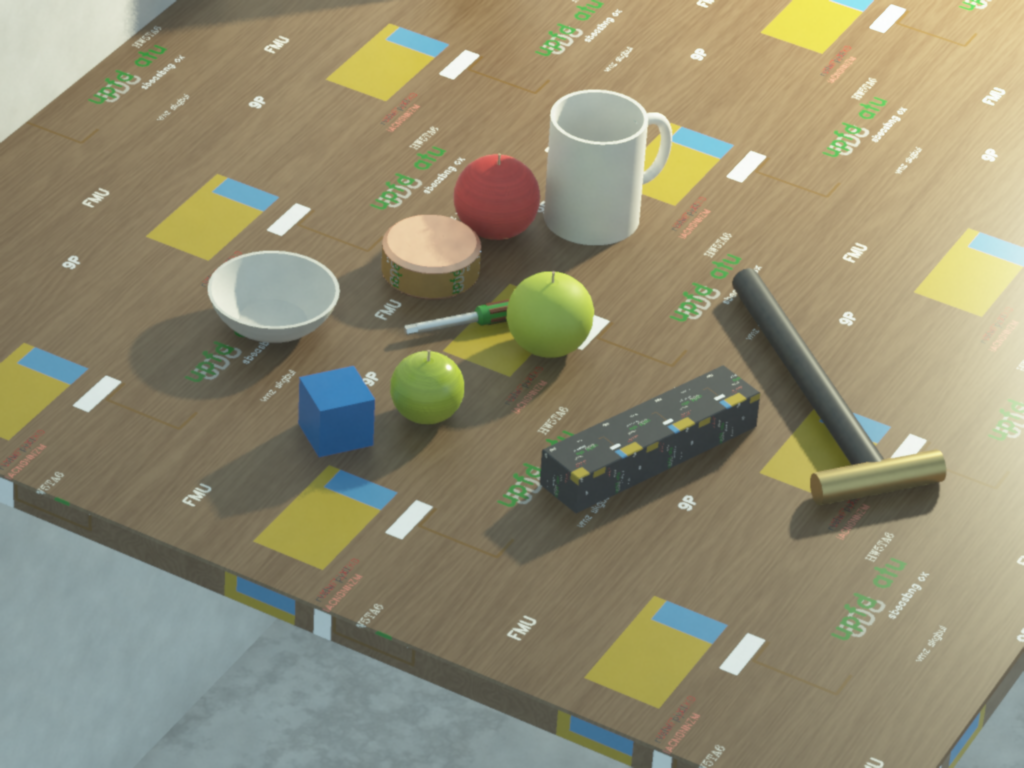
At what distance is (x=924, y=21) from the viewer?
3.934m

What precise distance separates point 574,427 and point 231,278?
1.090 ft

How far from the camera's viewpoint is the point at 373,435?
336.5 cm

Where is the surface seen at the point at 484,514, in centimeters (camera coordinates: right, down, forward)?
(-2.2, 10.5, 330.8)

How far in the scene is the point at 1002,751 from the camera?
14.743 ft

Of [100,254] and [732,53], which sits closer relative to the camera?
[100,254]

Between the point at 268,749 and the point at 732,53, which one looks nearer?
the point at 732,53

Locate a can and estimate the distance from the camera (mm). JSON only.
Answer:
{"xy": [431, 257], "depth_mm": 3525}

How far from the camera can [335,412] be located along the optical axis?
131.24 inches

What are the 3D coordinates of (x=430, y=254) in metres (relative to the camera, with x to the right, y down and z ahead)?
(-0.070, -0.111, 3.528)

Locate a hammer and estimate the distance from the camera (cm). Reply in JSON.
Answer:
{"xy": [834, 411], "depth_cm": 340.1}

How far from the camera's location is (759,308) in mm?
3514

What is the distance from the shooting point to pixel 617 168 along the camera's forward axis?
11.703 feet

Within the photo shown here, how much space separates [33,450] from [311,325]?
0.265 metres

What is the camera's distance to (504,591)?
323.4cm

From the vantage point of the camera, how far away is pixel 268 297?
351.7 centimetres

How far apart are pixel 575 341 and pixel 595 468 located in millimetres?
180

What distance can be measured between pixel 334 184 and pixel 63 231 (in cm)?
25.0

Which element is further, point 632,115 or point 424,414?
point 632,115
